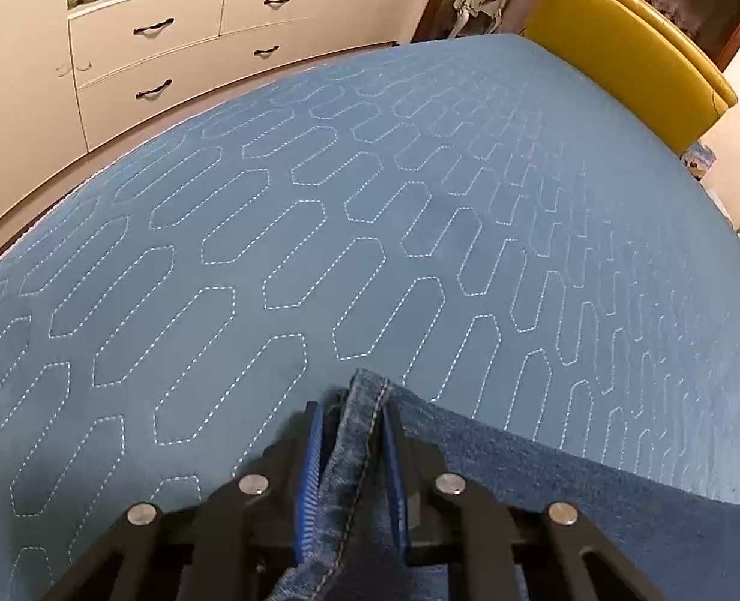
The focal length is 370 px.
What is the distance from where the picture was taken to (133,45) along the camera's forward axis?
63.6 cm

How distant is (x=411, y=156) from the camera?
0.231 m

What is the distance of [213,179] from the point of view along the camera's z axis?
6.70 inches

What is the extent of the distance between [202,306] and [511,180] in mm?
236

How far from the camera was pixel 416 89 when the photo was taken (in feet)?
1.006

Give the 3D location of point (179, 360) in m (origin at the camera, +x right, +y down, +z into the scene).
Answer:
(-0.069, 0.021, 0.119)

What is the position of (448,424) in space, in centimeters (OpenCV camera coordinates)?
(3.0, 4.6, 13.0)

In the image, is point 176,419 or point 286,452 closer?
point 286,452

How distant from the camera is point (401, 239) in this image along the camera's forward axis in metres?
0.185

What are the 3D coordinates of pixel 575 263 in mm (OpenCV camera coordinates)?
(145, -28, 231)

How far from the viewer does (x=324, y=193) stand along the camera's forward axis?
186 millimetres

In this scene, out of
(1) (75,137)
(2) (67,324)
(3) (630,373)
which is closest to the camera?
(2) (67,324)

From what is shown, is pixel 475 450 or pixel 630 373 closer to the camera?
pixel 475 450

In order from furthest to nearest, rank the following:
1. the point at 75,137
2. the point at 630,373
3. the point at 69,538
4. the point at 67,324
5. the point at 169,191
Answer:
1. the point at 75,137
2. the point at 630,373
3. the point at 169,191
4. the point at 67,324
5. the point at 69,538

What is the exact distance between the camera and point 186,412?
0.363 ft

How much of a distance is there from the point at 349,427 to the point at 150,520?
0.070m

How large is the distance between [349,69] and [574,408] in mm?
323

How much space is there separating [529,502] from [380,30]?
2198mm

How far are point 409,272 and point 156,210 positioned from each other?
0.411ft

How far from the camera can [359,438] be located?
0.368 feet

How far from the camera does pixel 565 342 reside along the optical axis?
0.606 ft

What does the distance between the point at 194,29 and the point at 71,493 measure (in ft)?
3.879
